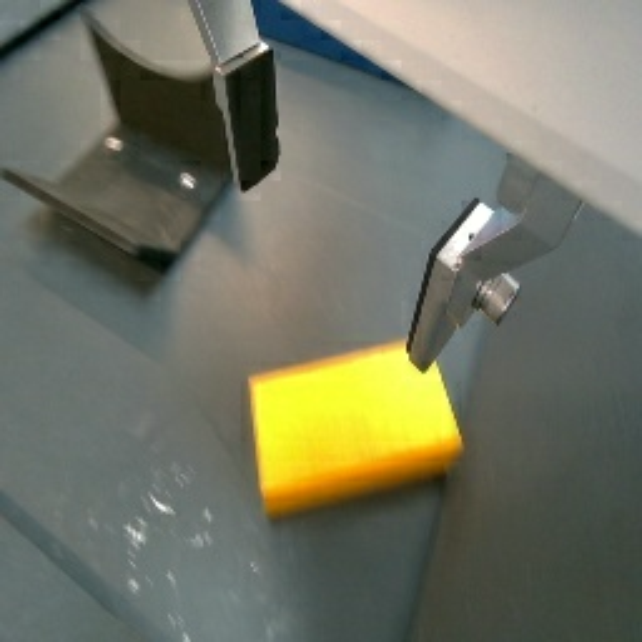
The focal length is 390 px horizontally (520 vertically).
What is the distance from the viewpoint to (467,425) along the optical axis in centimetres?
21.5

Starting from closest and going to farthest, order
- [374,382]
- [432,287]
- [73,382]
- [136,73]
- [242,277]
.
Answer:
[432,287], [374,382], [73,382], [242,277], [136,73]

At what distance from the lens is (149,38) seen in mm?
415

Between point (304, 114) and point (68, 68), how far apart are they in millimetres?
243

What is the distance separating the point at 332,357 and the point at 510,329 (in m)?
0.107

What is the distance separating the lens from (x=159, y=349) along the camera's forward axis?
246 millimetres

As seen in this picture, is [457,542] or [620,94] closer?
[620,94]

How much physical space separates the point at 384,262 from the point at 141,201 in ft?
0.608

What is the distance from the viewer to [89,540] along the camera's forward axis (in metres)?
0.196

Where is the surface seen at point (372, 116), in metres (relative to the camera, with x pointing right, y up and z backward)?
(0.054, 0.141, -0.358)

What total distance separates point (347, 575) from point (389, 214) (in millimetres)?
196

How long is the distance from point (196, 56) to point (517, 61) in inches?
16.13

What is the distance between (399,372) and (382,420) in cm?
2.4

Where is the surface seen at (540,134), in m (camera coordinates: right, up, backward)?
(0.037, 0.023, -0.063)

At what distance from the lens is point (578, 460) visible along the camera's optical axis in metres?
0.162

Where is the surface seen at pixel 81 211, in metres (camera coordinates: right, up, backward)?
(-0.148, 0.052, -0.248)

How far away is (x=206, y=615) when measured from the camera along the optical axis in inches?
7.20

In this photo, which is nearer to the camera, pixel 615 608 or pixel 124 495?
pixel 615 608

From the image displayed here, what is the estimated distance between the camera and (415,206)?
306 millimetres

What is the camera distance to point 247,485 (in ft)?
0.690

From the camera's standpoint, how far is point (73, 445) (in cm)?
21.8

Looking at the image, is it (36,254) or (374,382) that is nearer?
(374,382)

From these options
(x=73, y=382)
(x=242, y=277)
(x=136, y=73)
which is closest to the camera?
(x=73, y=382)
